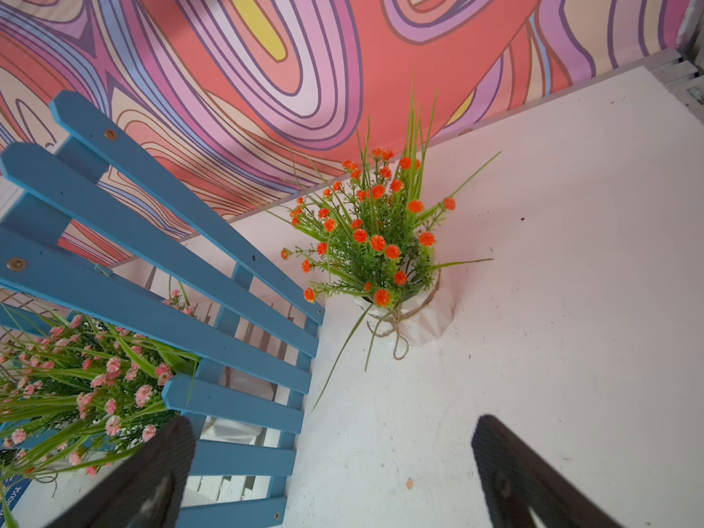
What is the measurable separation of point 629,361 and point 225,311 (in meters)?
0.327

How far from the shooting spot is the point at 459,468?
0.830ft

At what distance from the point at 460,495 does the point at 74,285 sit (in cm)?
30.2

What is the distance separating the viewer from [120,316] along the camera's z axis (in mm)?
168

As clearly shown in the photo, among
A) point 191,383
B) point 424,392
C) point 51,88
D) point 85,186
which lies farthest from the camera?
point 51,88

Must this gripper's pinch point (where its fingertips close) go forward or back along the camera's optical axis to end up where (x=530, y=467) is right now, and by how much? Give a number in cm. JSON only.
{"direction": "back", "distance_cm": 2.0}

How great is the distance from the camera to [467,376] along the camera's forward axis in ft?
0.927

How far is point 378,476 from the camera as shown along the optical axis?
0.273 metres

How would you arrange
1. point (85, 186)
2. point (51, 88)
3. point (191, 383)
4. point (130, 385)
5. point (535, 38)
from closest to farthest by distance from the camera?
point (85, 186), point (191, 383), point (130, 385), point (535, 38), point (51, 88)

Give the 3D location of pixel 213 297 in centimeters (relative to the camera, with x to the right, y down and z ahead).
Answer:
(-11.1, 2.5, 23.0)

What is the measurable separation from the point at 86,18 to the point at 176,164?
20.6cm

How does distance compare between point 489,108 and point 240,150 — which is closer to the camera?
point 489,108

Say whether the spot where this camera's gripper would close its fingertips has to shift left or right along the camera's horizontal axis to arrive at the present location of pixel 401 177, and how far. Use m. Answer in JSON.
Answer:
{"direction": "right", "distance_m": 0.041}

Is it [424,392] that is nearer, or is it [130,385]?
[130,385]

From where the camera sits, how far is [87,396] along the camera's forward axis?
219 millimetres

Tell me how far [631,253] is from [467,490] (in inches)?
9.45

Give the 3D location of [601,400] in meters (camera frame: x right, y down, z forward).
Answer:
(0.192, 0.098, 0.239)

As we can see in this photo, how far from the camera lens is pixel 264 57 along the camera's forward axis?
38.7 cm

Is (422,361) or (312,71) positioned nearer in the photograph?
(422,361)

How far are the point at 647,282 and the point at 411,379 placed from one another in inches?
8.44

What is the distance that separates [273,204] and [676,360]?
554 millimetres

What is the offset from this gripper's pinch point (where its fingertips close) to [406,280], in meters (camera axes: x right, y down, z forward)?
(0.044, -0.039, 0.127)

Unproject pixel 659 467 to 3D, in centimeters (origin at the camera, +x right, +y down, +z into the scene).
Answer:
(20.7, 12.8, 21.2)

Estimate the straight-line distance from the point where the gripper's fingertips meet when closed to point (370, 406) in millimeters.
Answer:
227

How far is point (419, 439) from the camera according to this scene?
0.274 meters

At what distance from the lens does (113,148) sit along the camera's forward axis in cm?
16.8

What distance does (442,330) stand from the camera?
303mm
